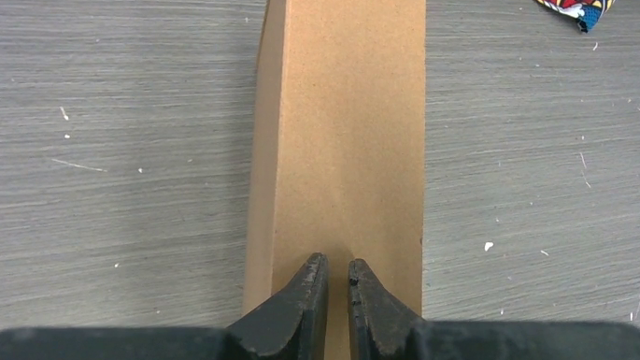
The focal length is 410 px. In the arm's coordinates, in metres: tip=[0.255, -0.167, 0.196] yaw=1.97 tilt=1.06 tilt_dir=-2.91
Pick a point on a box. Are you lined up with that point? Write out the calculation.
Box: at (348, 132)
Spot straight below the gripper: (272, 277)
Error right in the image ≈ 0.005 m
Error up in the image ≈ 0.052 m
Image right, in the arm's axes = (cos(yaw), sin(yaw)) = (cos(1.97), sin(1.97)) = (-0.389, 0.921)
Image up, in the arm's axes = (-sin(yaw), cos(yaw)) = (-0.921, -0.389)
Move = error right · image right + error up · image up = 0.005 · (-0.389, 0.921) + 0.052 · (-0.921, -0.389) = (-0.050, -0.016) m
Target = tip + move = (0.255, -0.167) + (-0.050, -0.016) = (0.205, -0.183) m
Length of the move = √((-0.050)² + (-0.016)²) = 0.052 m
Lined up (within 0.02 m)? 0.052 ≥ 0.02, so no
